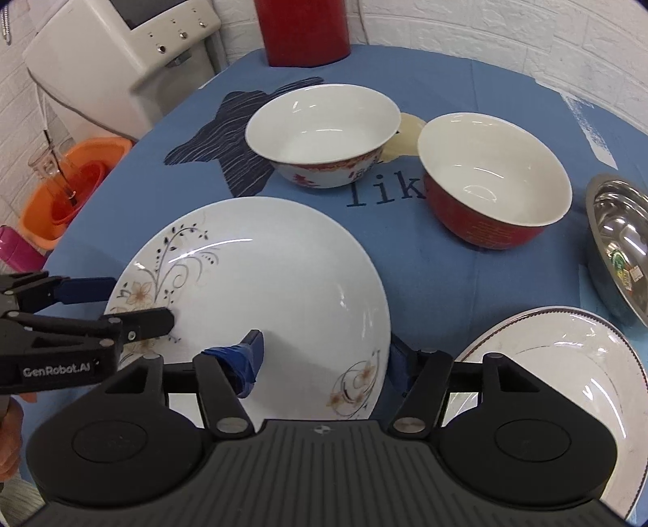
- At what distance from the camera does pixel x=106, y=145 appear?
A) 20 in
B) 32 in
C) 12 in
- A)
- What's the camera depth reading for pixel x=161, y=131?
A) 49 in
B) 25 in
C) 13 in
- C)
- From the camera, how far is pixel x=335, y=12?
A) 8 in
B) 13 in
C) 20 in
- B)
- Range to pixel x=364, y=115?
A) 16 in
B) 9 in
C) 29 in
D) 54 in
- B)
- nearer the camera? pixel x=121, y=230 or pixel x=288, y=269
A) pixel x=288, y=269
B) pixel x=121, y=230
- A)
